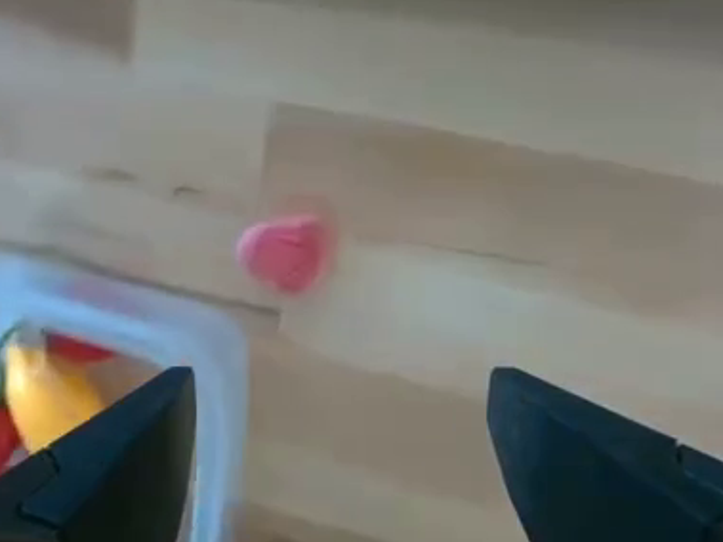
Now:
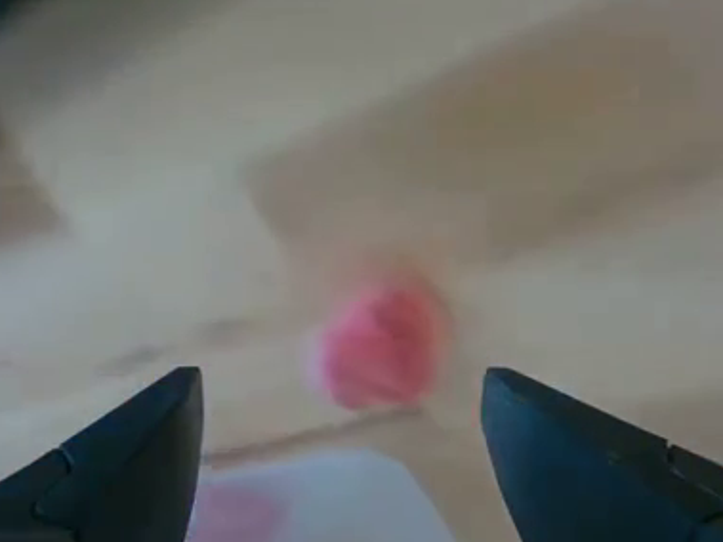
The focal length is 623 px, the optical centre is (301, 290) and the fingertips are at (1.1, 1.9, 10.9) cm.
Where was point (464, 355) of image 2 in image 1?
[331, 288]
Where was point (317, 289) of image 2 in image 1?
[268, 201]
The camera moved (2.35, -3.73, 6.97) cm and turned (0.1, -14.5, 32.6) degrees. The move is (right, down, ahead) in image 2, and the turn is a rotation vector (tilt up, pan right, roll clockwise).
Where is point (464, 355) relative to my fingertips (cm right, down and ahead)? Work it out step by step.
Same point in image 1: (331, 288)
Lens distortion: small
Without the rotation = (331, 288) rotated by (-0.1, 14.5, -32.6) degrees = (480, 227)
Disparity in y = 227 - 355 = -128 px
Pixels from centre = 227 - 290 = -63 px
Depth = (focal length · move down - pixels from centre · move ahead) / disparity = (623 · (-3.73) - (-63) · 6.97) / (-128) = (-2323.79 - (-439.11)) / (-128) = -1884.68 / (-128) = 14.7 cm
Right of the camera = (x - centre x) · depth / focal length = (464 - 301) · 14.7 / 623 = 3.8 cm
Down from the camera = (y - centre y) · depth / focal length = (355 - 290) · 14.7 / 623 = 1.5 cm
From the fingertips = (right, down, depth) - fingertips = (3.8, 1.5, 14.7) - (1.1, 1.9, 10.9) = (2.7, -0.4, 3.8) cm
Between the fingers? no
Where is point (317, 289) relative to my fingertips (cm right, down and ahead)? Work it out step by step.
Same point in image 1: (268, 201)
Lens distortion: small
Without the rotation = (268, 201) rotated by (-0.1, 14.5, -32.6) degrees = (375, 189)
Disparity in y = 189 - 289 = -100 px
Pixels from centre = 189 - 290 = -101 px
Depth = (focal length · move down - pixels from centre · move ahead) / disparity = (623 · (-3.73) - (-101) · 6.97) / (-100) = (-2323.79 - (-703.97)) / (-100) = -1619.82 / (-100) = 16.2 cm
Right of the camera = (x - centre x) · depth / focal length = (317 - 301) · 16.2 / 623 = 0.4 cm
Down from the camera = (y - centre y) · depth / focal length = (289 - 290) · 16.2 / 623 = 0.0 cm
From the fingertips = (right, down, depth) - fingertips = (0.4, 0.0, 16.2) - (1.1, 1.9, 10.9) = (-0.7, -1.9, 5.3) cm
Between the fingers? no
